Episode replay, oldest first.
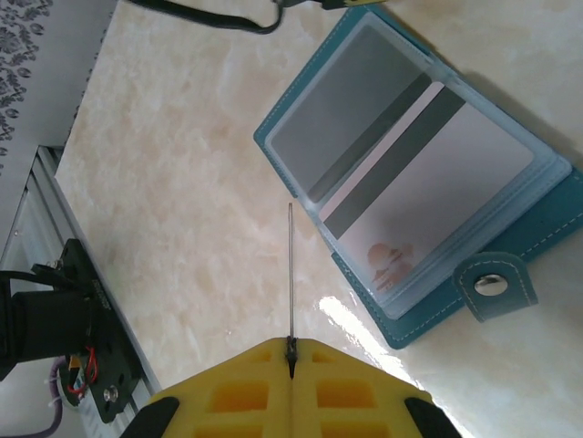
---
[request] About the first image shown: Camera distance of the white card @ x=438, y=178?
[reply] 15.9 centimetres
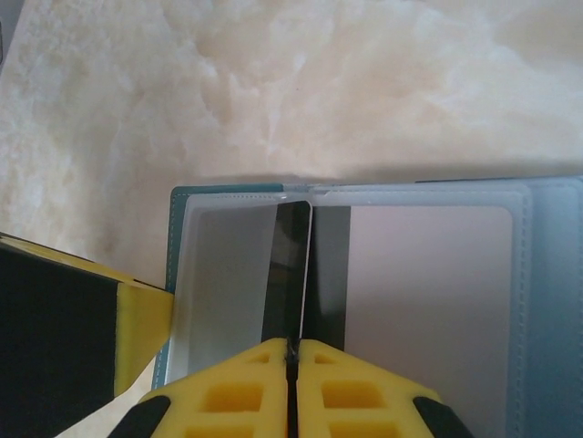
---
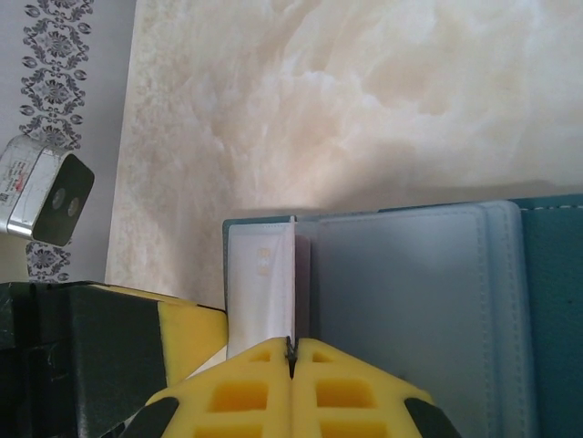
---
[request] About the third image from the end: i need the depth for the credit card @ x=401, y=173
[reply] 17.0 centimetres
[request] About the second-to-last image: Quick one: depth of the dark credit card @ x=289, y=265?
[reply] 11.3 centimetres
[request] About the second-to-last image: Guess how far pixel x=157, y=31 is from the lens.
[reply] 18.7 centimetres
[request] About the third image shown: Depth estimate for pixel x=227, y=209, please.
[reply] 20.3 centimetres
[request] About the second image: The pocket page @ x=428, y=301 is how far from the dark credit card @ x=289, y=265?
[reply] 4.3 centimetres
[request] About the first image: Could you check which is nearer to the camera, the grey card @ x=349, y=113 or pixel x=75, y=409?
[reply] The grey card @ x=349, y=113
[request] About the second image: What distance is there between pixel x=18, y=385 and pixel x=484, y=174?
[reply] 13.0 centimetres
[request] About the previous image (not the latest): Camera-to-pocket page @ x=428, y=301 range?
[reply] 9.0 centimetres
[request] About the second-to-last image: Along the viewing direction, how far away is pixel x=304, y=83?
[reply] 12.7 centimetres
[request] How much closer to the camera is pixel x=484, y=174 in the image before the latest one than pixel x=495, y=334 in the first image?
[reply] 5.8 centimetres
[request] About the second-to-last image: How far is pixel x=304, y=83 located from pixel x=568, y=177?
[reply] 8.4 centimetres
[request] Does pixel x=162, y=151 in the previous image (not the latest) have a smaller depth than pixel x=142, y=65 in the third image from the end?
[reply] Yes
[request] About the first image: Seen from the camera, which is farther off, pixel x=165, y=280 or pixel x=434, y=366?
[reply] Pixel x=165, y=280
